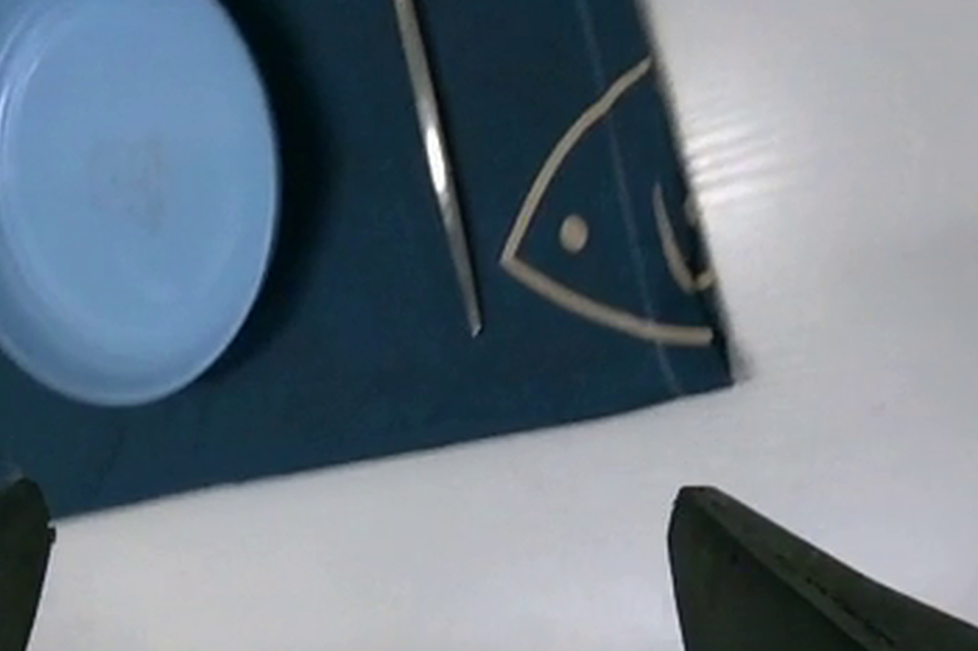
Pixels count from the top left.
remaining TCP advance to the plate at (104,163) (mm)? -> 309 millimetres
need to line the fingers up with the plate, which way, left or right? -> left
